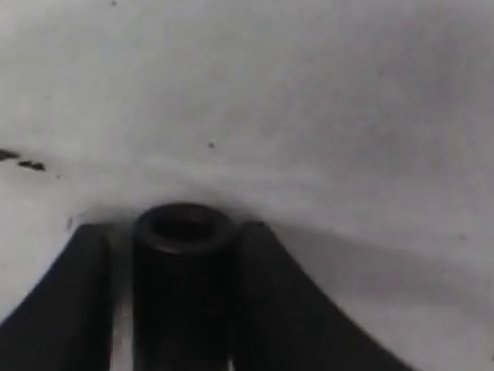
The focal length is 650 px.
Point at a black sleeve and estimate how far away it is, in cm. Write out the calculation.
Location: (182, 318)
Endpoints: (133, 308), (228, 316)
Size in pixels = √((228 - 133)² + (316 - 308)²) = 95 px
Actual size ≈ 1.7 cm
Distance from the camera = focal length · actual size / size in pixels = 650 · 1.7 / 95 = 11.6 cm
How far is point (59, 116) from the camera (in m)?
0.118
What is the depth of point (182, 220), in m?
0.117
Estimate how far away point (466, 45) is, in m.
0.113
